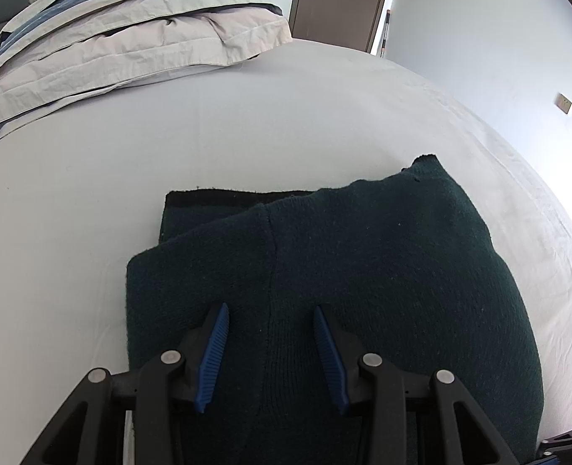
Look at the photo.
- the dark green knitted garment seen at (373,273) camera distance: 126 mm
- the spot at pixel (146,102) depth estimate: 278 mm
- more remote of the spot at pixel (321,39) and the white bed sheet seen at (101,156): The spot at pixel (321,39)
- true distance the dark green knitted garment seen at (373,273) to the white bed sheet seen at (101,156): 249 mm
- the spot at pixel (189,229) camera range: 144 mm
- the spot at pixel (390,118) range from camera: 365 mm
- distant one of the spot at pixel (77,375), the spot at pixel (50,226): The spot at pixel (50,226)
